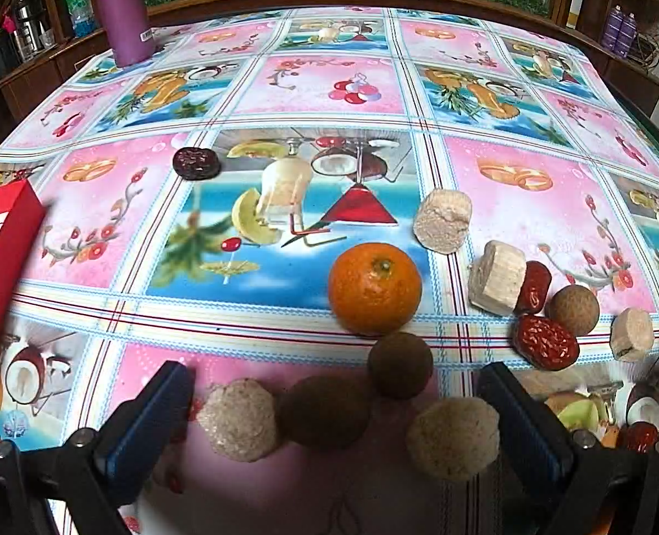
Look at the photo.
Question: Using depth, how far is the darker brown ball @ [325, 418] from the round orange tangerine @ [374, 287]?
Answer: 4.3 cm

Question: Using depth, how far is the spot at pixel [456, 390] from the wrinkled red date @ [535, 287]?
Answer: 5.0 cm

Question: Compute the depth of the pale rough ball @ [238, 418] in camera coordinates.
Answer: 8.6 cm

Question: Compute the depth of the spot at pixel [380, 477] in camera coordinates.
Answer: 9.1 cm

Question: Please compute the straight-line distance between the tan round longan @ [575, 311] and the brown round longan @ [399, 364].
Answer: 7.6 cm

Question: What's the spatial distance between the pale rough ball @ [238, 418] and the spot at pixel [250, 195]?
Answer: 11.3 cm

